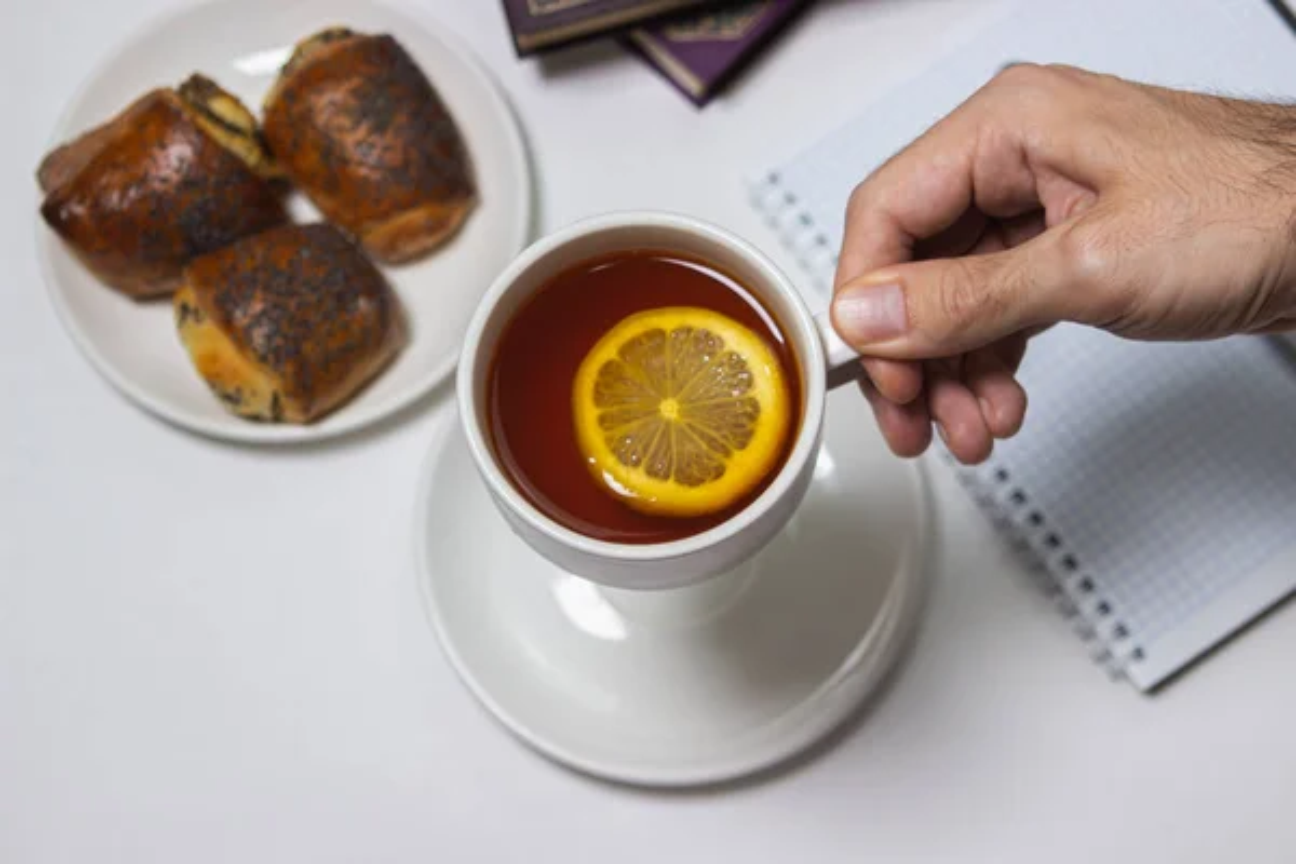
Quick check: how far is the notebook spiral binding at (979, 478) from the white teacup at (735, 528) (centimeters)? No need to be exact. Write numbers in words. Answer: seventeen centimetres
the depth at the lemon slice at (681, 411) (centimeters)? No need to be exact. Write numbers in words. Answer: fifty centimetres
Estimate the distance between the camera and the white saucer at (683, 642). Answer in centimeters. No need to be exact. Write numbers in words. Answer: fifty-eight centimetres
Any idea how far the cup of tea at (554, 351) is from the lemon slice at (681, 411) (centimeters)? No need to be exact. Write numbers in words. Answer: four centimetres
Out of the notebook spiral binding at (979, 478) and the white teacup at (735, 528), which one is the farther away? Answer: the notebook spiral binding
